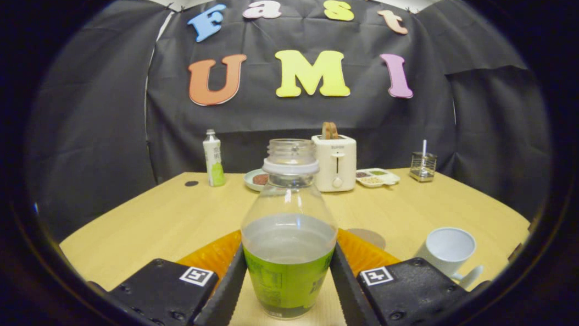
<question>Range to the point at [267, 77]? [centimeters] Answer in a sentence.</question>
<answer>From where the picture was taken, the point at [267, 77] is about 71.6 centimeters away.</answer>
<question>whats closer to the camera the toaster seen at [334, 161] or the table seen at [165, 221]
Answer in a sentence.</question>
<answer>Of the toaster seen at [334, 161] and the table seen at [165, 221], the lower depth value goes to the table.</answer>
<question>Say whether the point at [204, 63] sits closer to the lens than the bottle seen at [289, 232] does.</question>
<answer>no</answer>
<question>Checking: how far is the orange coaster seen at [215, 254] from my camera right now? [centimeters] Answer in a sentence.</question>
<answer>From the lens, the orange coaster seen at [215, 254] is about 9.6 centimeters away.</answer>
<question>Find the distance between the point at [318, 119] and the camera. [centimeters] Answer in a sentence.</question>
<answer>Seen from the camera, the point at [318, 119] lies at a depth of 74.3 centimeters.</answer>
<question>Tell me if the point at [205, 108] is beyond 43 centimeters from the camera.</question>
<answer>yes</answer>
